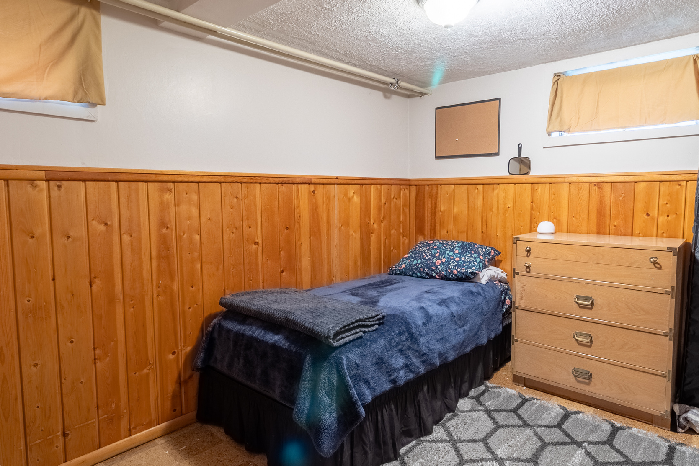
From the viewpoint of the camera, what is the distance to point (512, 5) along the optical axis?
2.07 m

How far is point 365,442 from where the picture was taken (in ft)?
6.14

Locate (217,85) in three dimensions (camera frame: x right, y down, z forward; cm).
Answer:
(-70, -79, 247)

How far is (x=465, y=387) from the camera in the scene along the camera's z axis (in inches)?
100

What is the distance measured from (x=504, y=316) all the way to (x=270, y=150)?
1835mm

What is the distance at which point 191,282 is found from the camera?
93.2 inches

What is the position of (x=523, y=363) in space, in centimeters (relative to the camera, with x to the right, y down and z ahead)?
(105, 79, 263)

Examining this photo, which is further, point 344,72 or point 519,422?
point 344,72

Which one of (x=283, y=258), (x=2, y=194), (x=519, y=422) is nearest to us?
(x=2, y=194)

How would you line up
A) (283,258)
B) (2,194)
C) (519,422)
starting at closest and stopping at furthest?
1. (2,194)
2. (519,422)
3. (283,258)

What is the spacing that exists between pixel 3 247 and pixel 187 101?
1035 mm

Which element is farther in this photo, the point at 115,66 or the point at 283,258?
the point at 283,258

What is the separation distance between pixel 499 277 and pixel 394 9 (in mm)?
1742

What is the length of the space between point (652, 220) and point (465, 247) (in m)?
1.14

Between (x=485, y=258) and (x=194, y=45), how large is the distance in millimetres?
2157

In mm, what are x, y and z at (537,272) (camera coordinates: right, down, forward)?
(1094, 230, 2531)

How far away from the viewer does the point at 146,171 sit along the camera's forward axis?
7.21 ft

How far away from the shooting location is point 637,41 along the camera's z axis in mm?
2506

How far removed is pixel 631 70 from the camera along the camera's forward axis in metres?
2.59

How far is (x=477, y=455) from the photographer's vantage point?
1.97 m

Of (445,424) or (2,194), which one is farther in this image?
(445,424)

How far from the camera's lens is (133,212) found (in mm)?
2164

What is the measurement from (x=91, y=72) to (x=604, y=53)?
2816mm
